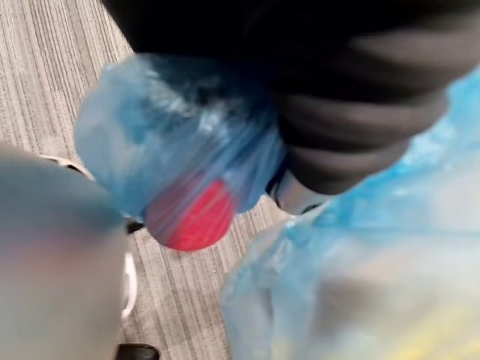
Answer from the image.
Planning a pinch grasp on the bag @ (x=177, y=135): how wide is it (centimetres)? 6.2 centimetres
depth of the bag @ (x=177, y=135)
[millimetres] 65 millimetres
